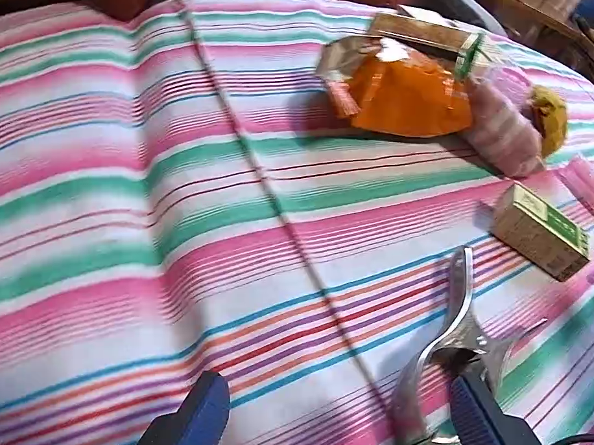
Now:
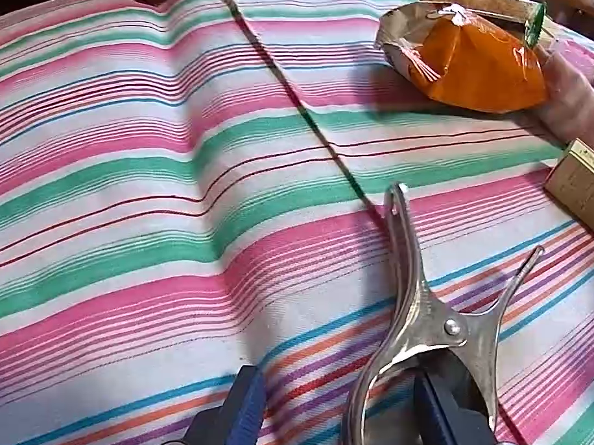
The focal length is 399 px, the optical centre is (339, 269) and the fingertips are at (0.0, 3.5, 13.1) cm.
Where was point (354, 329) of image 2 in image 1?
[262, 323]
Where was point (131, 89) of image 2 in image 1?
[99, 110]
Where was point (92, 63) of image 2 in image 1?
[66, 83]
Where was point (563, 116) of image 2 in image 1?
[487, 141]
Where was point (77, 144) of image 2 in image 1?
[51, 161]
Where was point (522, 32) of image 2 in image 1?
[454, 63]
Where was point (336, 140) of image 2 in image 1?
[266, 164]
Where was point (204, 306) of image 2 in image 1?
[148, 301]
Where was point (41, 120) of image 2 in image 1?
[22, 136]
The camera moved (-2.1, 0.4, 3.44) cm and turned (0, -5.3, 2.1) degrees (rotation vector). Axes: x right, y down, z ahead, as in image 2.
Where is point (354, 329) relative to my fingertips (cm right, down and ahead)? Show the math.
Match in image 1: (262, 323)
Lens distortion: small
Corrected for the turn = (262, 323) rotated by (0, 5.3, -2.1) degrees = (302, 324)
Disparity in x = 302 - 354 = -52 px
Pixels from centre = 302 - 339 = -37 px
Depth = (focal length * move right - pixels from centre * move ahead) / disparity = (399 * (-2.1) - (-37) * 3.44) / (-52) = (-837.9 - (-127.28)) / (-52) = -710.62 / (-52) = 13.7 cm
Right of the camera = (x - centre x) * depth / focal length = (354 - 339) * 13.7 / 399 = 0.5 cm
Down from the camera = (y - centre y) * depth / focal length = (329 - 269) * 13.7 / 399 = 2.1 cm
From the fingertips = (right, down, depth) - fingertips = (0.5, 2.1, 13.7) - (0.0, 3.5, 13.1) = (0.5, -1.4, 0.6) cm
Would closing now pinch that exact spot? maybe
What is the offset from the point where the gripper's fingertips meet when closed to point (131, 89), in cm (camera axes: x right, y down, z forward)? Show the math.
Match in image 1: (99, 110)
Lens distortion: large, but it has little effect on this depth
Corrected for the turn = (99, 110) rotated by (0, 5.3, -2.1) degrees = (141, 126)
Disparity in y = 126 - 89 = 37 px
Pixels from centre = 126 - 269 = -143 px
Depth = (focal length * move down - pixels from centre * move ahead) / disparity = (399 * 0.4 - (-143) * 3.44) / 37 = (159.6 - (-491.92)) / 37 = 651.52 / 37 = 17.6 cm
Right of the camera ~ -11.1 cm
Down from the camera ~ -9.6 cm
From the fingertips = (right, down, depth) - fingertips = (-11.1, -9.6, 17.6) - (0.0, 3.5, 13.1) = (-11.1, -13.1, 4.5) cm
Would closing now pinch that exact spot? no
